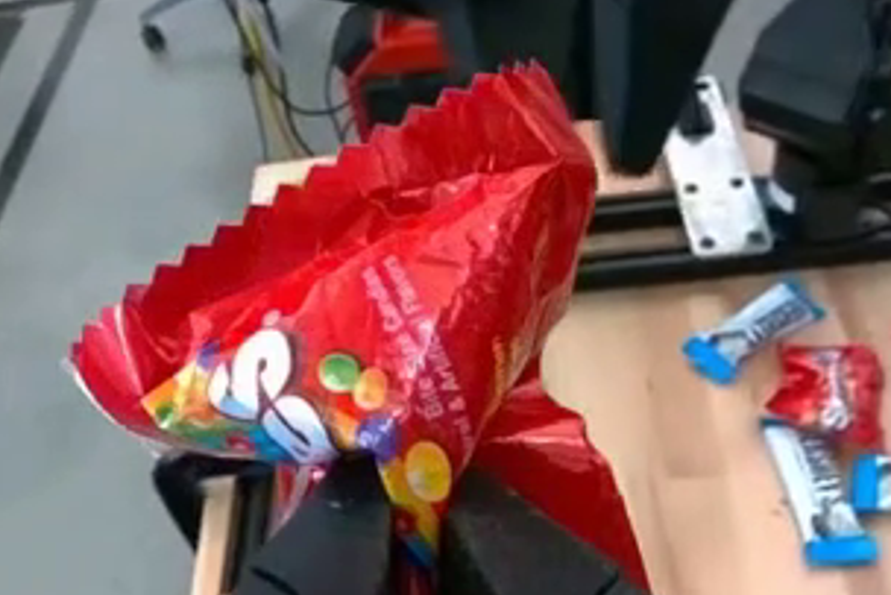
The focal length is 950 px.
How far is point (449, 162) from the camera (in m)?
0.113
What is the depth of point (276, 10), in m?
2.652
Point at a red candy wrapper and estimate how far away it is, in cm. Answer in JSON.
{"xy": [825, 397], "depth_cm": 53.9}
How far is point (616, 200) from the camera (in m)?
0.687
